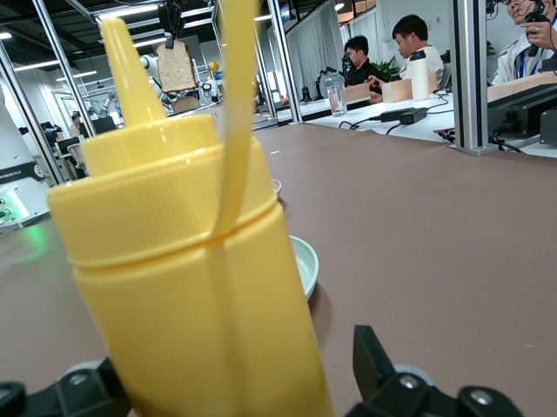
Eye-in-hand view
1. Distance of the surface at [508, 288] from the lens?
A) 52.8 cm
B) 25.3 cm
B
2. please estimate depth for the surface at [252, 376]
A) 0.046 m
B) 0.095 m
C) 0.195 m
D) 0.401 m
B
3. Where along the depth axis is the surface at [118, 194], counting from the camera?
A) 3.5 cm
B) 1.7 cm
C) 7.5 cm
C
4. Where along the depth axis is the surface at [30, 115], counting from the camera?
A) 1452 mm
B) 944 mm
A
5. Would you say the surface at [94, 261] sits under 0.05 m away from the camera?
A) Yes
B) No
B
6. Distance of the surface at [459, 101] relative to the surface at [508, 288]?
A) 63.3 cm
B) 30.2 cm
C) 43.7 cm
C
